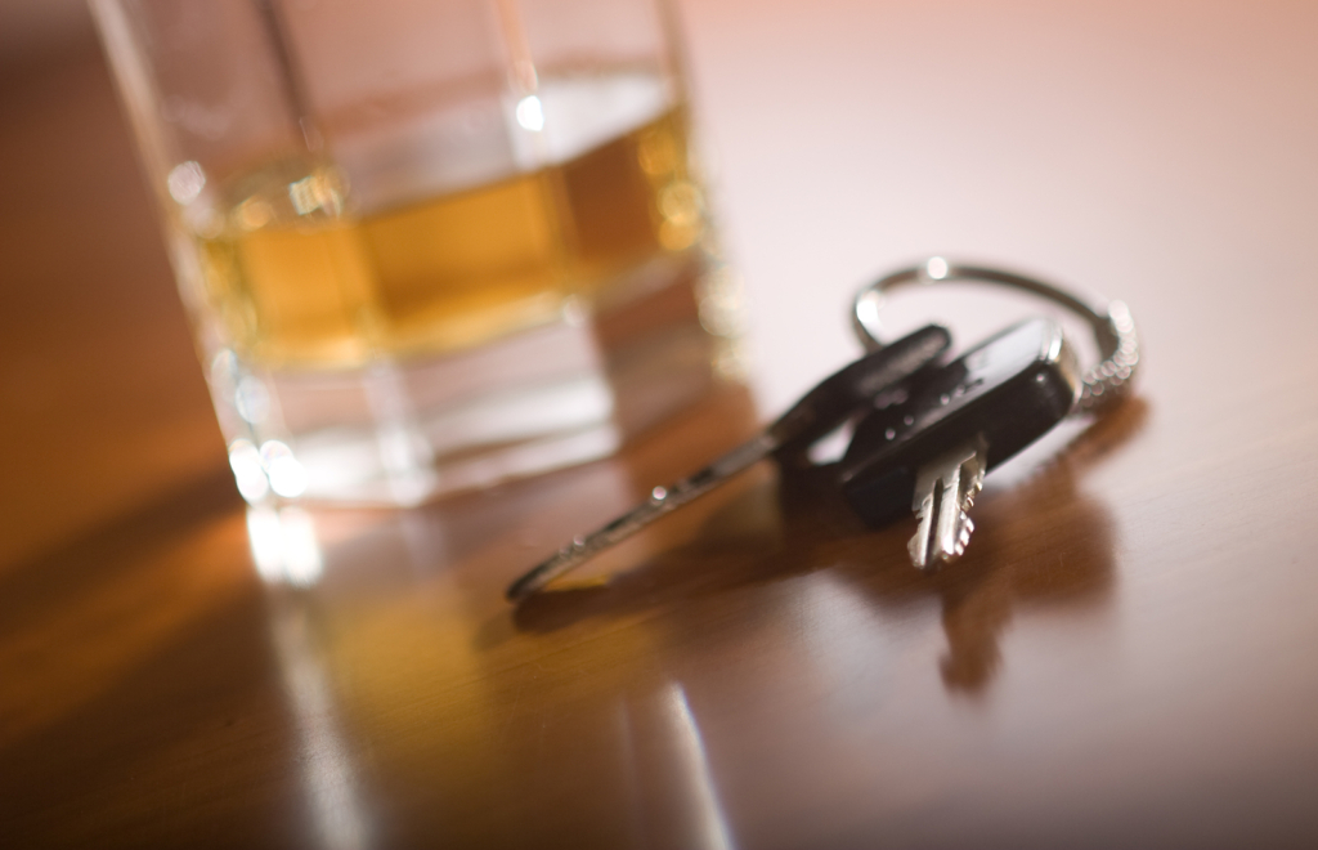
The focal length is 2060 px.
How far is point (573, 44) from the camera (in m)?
0.30
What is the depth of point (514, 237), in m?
0.29
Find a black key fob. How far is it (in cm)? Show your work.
Position in the image: (963, 414)
Endpoints: (843, 491), (1071, 348)
Size in the image = sqrt((1071 - 843)^2 + (491 - 348)^2) = 269 px
Real size: about 3.1 cm
Distance from the camera = focal length * real size / size in the image = 2060 * 3.1 / 269 = 23.7 cm
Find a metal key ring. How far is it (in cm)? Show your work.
Position in the image: (1089, 309)
Endpoints: (870, 283), (1139, 352)
Size in the image = sqrt((1139 - 870)^2 + (352 - 283)^2) = 278 px
Real size: about 3.6 cm
Distance from the camera = focal length * real size / size in the image = 2060 * 3.6 / 278 = 26.7 cm
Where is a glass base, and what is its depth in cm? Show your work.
Position in the image: (474, 405)
Endpoints: (232, 456), (730, 345)
Size in the image = sqrt((730 - 232)^2 + (456 - 345)^2) = 510 px
Real size: about 7.2 cm
Distance from the camera = focal length * real size / size in the image = 2060 * 7.2 / 510 = 29.1 cm
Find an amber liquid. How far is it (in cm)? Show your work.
Position in the image: (439, 251)
Endpoints: (210, 295), (700, 201)
Size in the image = sqrt((700 - 210)^2 + (295 - 201)^2) = 499 px
Real size: about 7.0 cm
Distance from the camera = focal length * real size / size in the image = 2060 * 7.0 / 499 = 28.9 cm
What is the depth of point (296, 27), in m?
0.29
